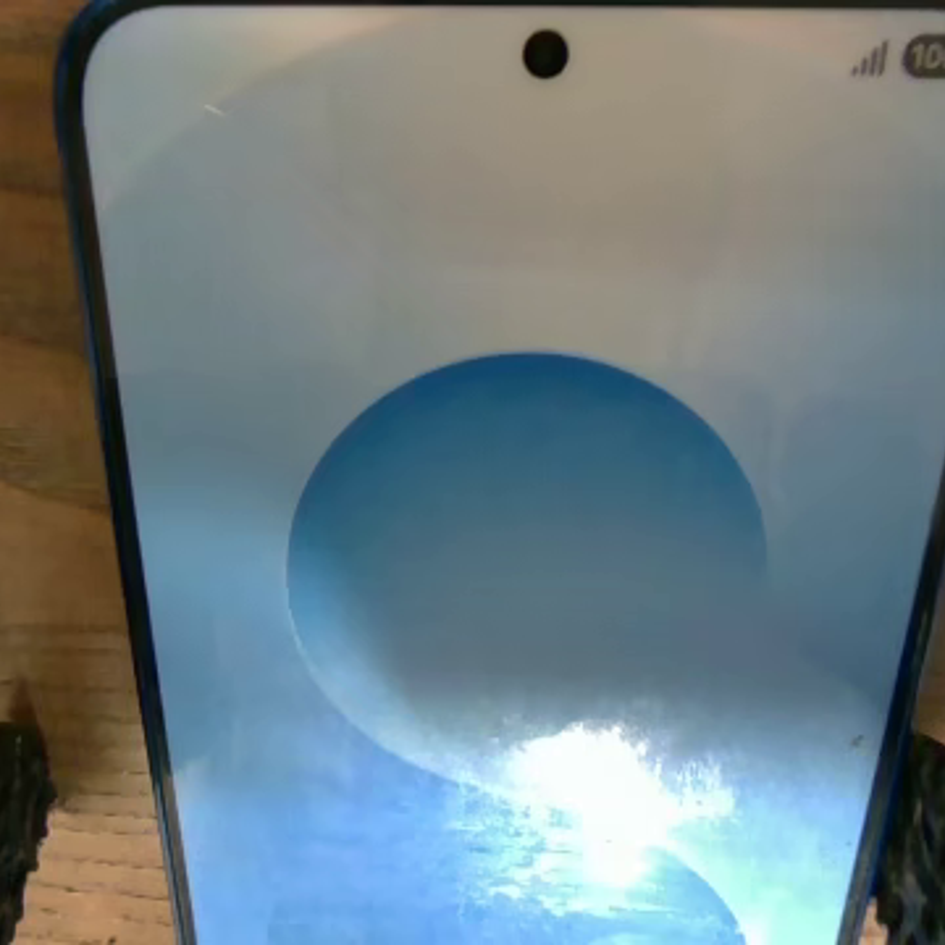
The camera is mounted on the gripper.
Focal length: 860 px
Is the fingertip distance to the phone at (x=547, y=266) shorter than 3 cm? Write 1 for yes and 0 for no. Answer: 0
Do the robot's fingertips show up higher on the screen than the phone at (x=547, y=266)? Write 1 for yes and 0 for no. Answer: 0
